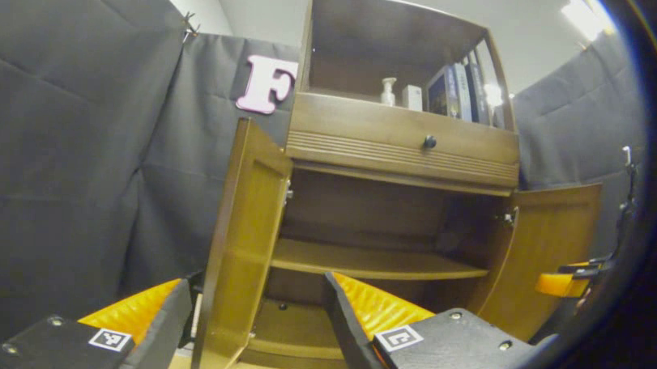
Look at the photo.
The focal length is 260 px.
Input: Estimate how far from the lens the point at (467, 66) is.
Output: 29.3 in
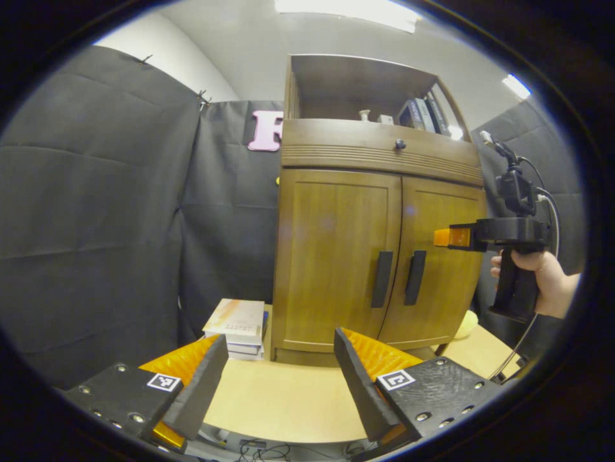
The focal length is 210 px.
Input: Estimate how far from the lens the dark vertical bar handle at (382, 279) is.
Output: 18.2 in
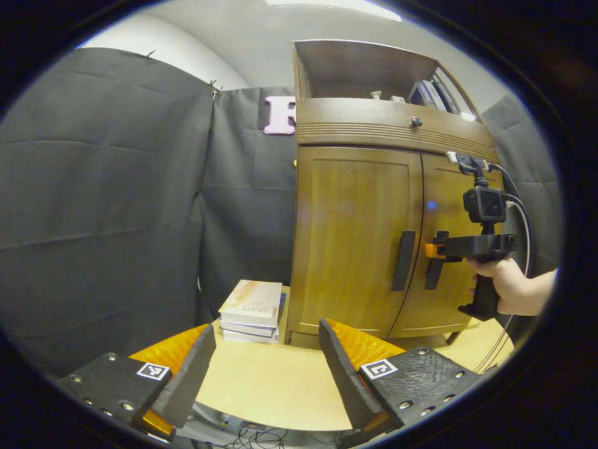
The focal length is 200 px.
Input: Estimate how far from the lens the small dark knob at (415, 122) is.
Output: 14.9 in
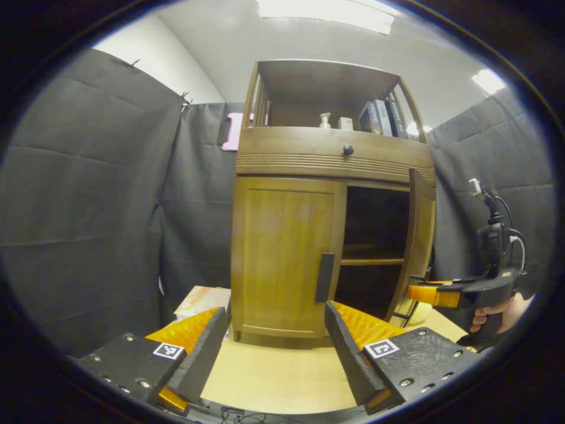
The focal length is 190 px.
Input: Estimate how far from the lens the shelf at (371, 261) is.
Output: 19.2 in
